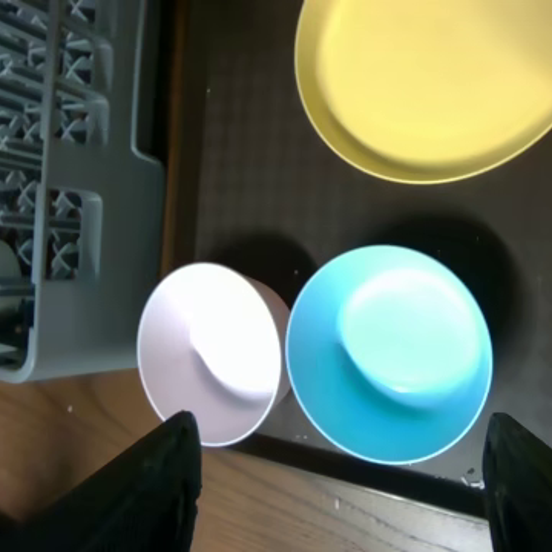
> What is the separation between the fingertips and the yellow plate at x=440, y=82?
It's 26.7 centimeters.
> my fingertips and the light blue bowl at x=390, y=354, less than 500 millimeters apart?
yes
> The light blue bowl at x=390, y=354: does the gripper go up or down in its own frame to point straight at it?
You'd move down.
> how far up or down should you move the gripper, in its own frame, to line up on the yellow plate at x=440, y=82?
The gripper should go 5.2 centimeters up.
